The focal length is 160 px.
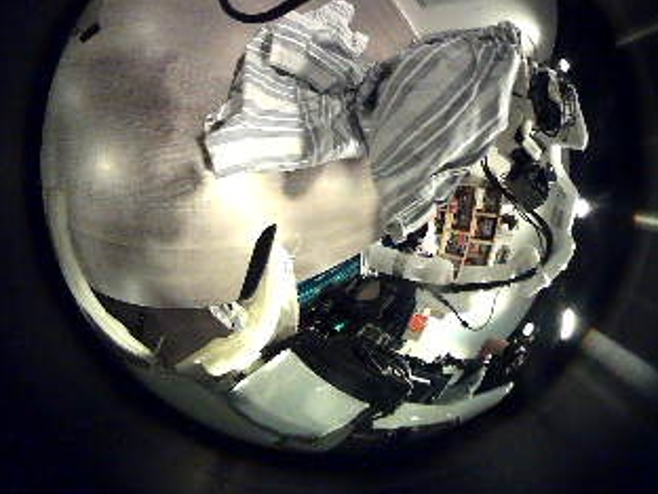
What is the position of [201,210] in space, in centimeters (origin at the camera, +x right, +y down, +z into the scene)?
(-15.2, -2.7, 16.1)

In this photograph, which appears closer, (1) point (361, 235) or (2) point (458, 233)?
(1) point (361, 235)

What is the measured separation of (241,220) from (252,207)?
22 millimetres

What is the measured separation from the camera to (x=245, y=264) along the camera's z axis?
0.235 metres

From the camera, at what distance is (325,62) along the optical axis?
0.129 metres

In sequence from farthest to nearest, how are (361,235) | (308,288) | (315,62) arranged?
(308,288) → (361,235) → (315,62)

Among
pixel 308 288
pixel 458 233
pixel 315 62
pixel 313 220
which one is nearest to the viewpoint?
pixel 315 62

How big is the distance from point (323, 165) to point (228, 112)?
0.584ft

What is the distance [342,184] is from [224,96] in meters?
0.257

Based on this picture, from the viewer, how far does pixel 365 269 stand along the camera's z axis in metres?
0.677

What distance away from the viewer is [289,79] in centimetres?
12.8

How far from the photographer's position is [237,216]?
195 millimetres

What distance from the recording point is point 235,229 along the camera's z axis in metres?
0.201

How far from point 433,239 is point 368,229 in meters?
1.619

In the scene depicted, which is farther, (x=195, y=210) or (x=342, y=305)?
(x=342, y=305)

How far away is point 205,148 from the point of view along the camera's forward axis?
0.425ft

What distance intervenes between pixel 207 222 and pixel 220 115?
12.9 cm

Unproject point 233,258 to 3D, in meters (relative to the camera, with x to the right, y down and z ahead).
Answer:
(-0.131, 0.027, 0.217)

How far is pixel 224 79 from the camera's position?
92mm

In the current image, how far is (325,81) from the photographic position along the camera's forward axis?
0.149m

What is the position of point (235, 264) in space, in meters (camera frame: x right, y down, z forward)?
(-0.131, 0.036, 0.223)

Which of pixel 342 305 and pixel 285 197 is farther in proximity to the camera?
pixel 342 305

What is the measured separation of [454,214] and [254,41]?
280.6 centimetres
